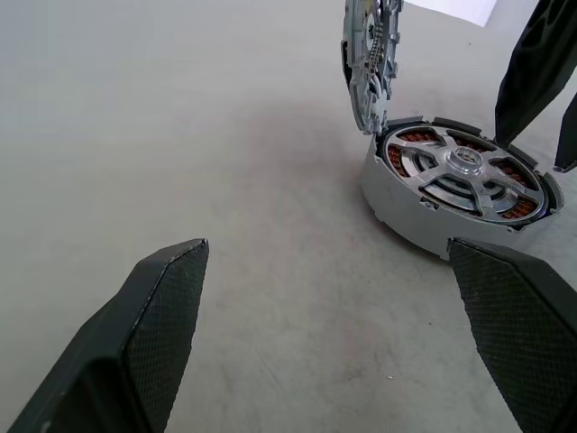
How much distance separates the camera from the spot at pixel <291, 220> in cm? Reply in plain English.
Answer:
Approximately 16.8 cm.
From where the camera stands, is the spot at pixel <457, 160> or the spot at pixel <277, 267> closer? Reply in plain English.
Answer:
It looks like the spot at pixel <277, 267> is nearer.
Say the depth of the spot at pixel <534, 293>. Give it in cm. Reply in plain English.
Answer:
Around 6.4 cm.
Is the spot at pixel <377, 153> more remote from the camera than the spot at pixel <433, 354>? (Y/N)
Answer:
Y
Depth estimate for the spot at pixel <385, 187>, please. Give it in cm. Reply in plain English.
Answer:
Roughly 16.4 cm.
